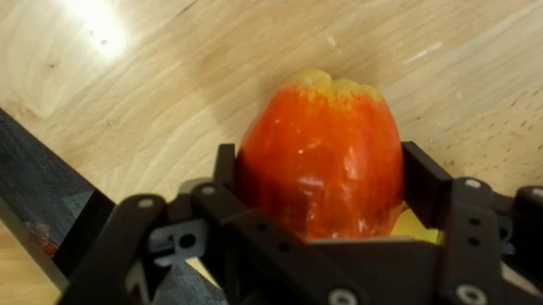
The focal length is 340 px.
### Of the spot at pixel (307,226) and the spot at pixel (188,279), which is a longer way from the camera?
The spot at pixel (188,279)

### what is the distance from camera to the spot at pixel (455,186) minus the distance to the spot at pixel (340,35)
-4.1 cm

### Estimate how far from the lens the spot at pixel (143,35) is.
15.3 cm

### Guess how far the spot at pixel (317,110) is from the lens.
12.7 cm

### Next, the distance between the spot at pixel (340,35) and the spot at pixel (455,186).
8.2 cm

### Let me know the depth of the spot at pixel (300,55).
16.0 cm

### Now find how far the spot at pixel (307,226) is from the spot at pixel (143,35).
11.0 cm

